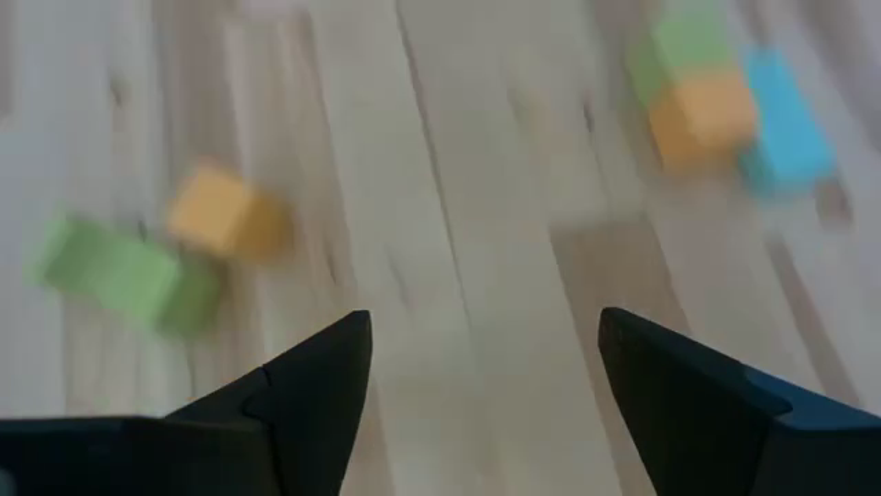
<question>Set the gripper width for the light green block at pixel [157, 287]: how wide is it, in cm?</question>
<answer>3.1</answer>
